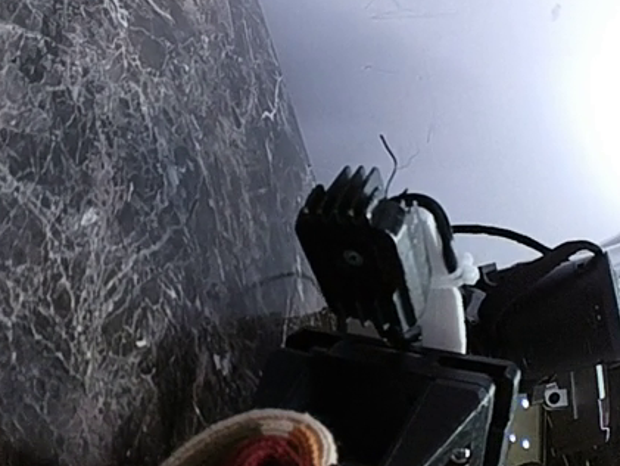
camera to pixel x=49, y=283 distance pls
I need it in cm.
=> around 11 centimetres
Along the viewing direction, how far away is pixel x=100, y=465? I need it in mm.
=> around 108 millimetres
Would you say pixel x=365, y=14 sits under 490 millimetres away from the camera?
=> no
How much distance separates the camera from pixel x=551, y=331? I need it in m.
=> around 0.22 metres
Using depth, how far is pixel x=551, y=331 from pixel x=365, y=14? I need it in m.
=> around 0.52 metres
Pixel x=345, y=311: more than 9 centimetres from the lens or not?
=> yes
